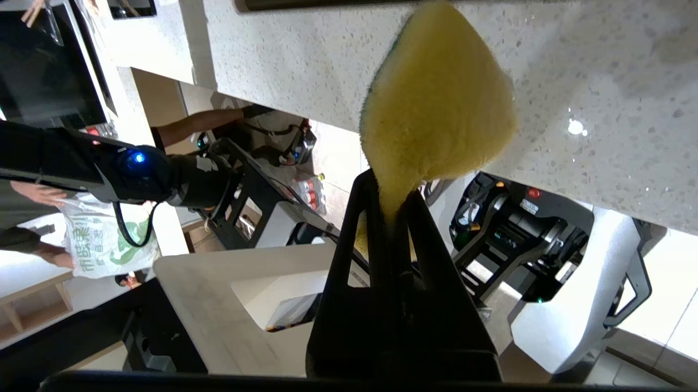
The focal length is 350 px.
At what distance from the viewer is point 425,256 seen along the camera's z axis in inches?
3.61

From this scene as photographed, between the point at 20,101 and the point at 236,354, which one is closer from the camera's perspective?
the point at 236,354

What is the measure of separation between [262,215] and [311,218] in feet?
0.294

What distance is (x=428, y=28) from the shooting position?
108 mm

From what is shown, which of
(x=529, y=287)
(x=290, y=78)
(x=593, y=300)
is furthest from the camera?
(x=529, y=287)

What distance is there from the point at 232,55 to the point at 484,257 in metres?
0.766

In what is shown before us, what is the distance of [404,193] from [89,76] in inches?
54.27

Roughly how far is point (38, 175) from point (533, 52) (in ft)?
1.600

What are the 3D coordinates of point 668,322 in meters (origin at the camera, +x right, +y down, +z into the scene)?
(0.838, 0.334, 0.912)

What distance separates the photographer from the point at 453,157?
11.0cm

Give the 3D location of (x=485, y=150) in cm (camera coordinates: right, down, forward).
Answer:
(4.4, -1.5, 11.3)

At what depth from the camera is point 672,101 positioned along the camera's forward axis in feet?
0.484

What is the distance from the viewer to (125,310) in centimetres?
24.9

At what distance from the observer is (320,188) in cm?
188.0

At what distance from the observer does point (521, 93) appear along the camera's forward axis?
0.634ft

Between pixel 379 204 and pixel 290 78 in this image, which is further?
pixel 290 78

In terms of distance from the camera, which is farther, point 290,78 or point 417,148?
point 290,78

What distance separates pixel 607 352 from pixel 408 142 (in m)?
1.264

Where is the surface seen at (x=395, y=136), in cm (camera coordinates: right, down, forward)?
(1.3, -1.8, 10.4)

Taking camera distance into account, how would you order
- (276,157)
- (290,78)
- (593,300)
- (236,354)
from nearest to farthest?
(236,354), (290,78), (593,300), (276,157)

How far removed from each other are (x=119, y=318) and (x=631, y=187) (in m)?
0.326

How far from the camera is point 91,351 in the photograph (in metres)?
0.247

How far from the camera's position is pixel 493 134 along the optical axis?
11.3 cm
